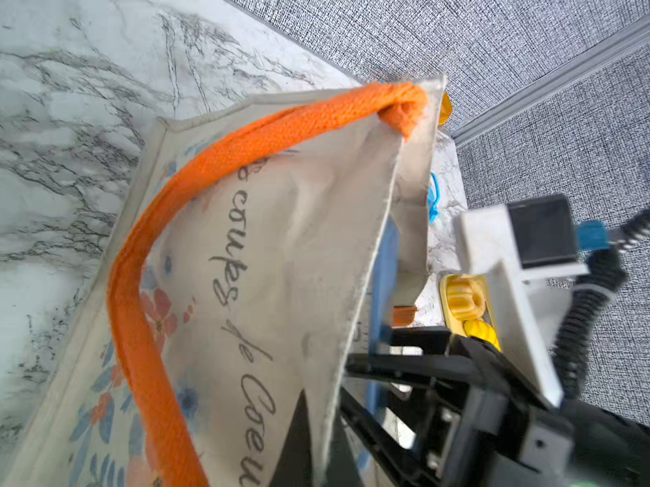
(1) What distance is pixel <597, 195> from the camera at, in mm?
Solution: Close to 638 mm.
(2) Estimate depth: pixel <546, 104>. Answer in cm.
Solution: The depth is 72.1 cm.
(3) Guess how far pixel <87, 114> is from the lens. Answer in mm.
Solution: Depth: 270 mm.
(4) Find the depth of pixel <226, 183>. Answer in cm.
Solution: Its depth is about 12.1 cm.
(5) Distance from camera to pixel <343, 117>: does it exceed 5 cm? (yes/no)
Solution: Yes
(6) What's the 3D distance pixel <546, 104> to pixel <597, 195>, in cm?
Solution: ~24.5 cm
